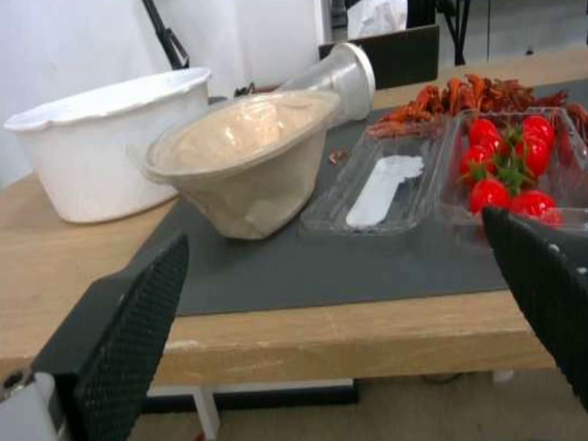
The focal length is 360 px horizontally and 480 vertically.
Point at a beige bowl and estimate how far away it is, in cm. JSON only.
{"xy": [244, 162], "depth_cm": 23.2}
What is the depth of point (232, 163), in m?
0.232
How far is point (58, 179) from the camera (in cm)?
36.7
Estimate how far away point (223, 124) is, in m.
0.361
